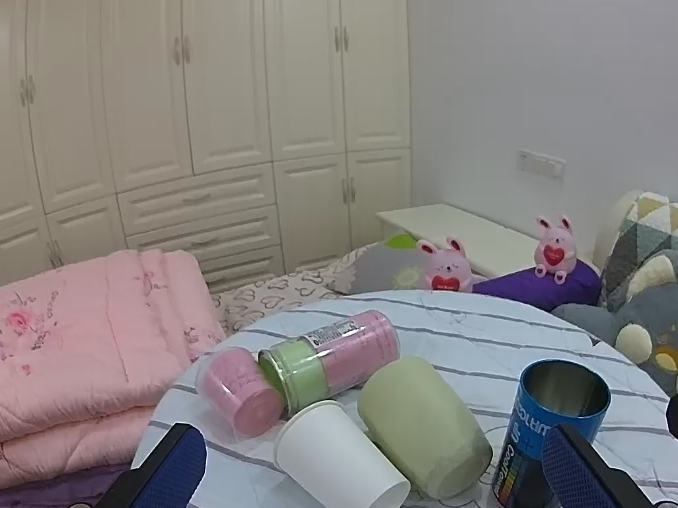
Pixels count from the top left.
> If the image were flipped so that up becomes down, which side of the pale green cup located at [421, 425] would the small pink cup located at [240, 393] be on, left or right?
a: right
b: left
b: left
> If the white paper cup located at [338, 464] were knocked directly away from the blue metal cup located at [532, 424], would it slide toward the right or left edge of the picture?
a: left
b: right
a: left
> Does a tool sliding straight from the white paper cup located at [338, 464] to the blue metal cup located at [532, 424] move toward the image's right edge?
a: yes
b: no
a: yes
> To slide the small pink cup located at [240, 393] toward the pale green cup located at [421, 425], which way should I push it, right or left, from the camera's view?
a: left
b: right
b: right
